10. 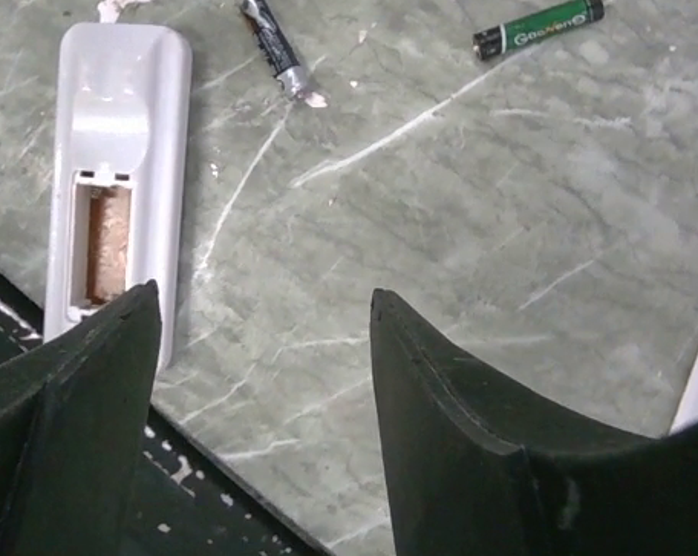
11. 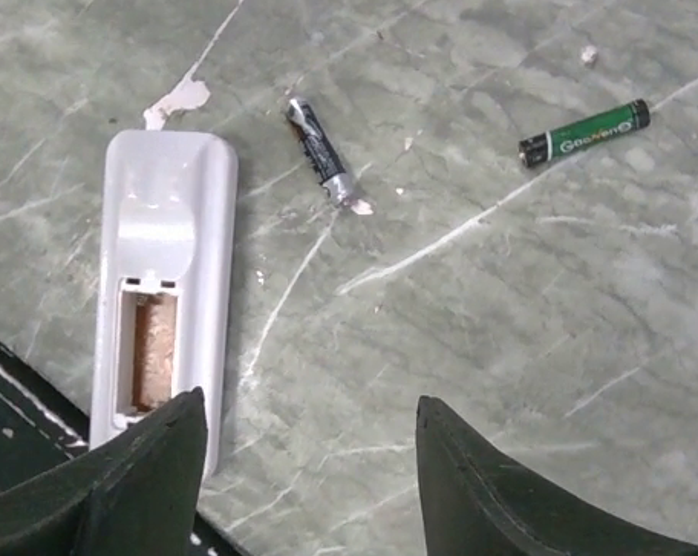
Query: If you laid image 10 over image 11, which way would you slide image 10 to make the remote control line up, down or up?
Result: down
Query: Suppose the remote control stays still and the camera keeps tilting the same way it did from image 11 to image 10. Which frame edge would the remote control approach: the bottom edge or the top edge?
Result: the top edge
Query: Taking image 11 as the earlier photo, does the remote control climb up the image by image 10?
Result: yes
